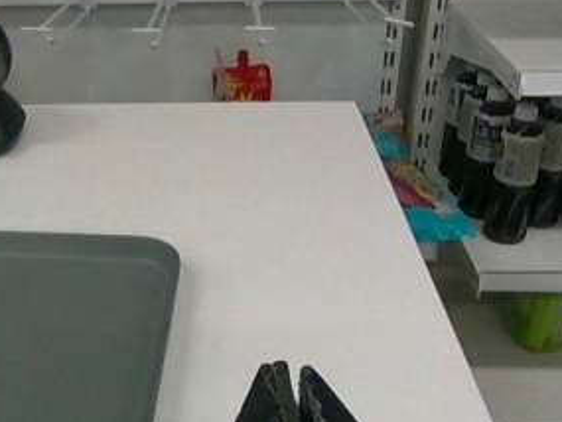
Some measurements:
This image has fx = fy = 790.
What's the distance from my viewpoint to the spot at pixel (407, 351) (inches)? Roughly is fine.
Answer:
20
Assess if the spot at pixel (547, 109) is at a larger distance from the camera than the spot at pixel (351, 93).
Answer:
No
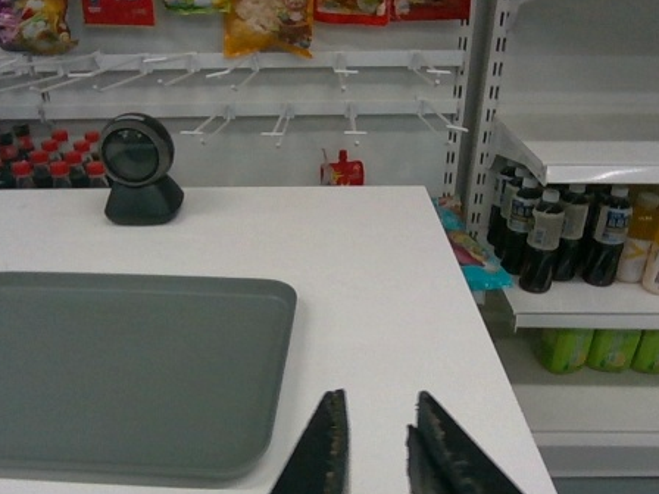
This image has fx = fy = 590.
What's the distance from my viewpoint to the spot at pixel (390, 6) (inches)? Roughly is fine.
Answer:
46
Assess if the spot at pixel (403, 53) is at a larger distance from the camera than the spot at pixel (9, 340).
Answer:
Yes
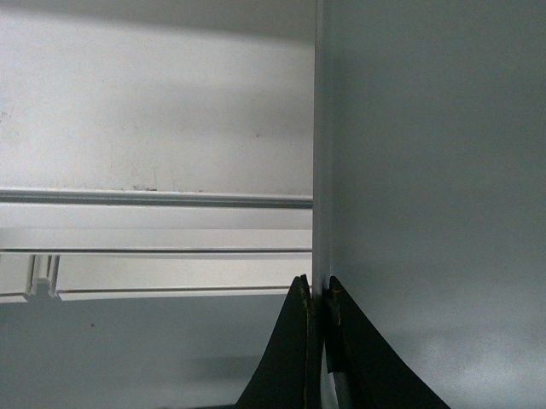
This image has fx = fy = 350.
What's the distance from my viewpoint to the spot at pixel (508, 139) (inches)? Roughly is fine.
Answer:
5
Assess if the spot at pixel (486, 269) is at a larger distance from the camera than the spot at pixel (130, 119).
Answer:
No
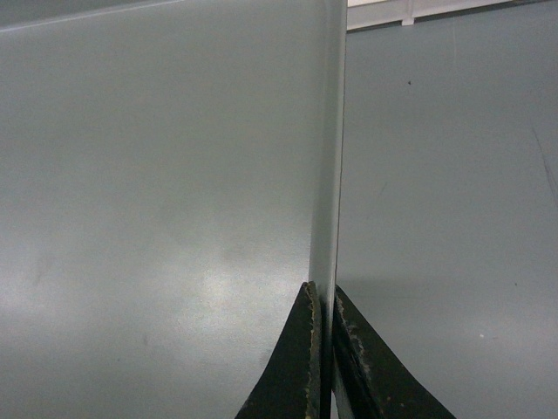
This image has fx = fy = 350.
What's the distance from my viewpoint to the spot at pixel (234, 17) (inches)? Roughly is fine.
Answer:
7
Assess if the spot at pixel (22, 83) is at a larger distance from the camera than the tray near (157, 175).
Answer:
Yes
